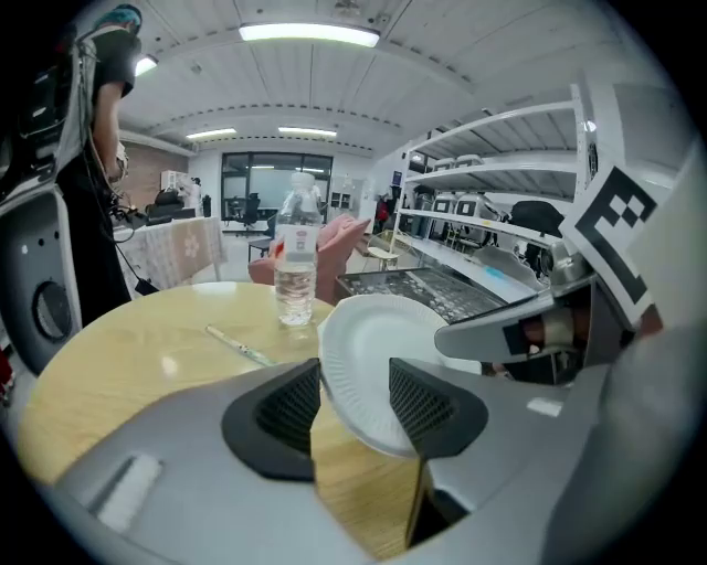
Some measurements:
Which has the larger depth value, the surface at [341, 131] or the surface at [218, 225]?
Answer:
The surface at [341, 131]
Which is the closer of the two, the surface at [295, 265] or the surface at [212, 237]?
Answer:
The surface at [295, 265]
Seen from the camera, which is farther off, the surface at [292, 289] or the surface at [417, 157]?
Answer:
The surface at [417, 157]
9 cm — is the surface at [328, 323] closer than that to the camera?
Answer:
No
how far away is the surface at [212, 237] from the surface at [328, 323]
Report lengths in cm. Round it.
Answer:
188 cm
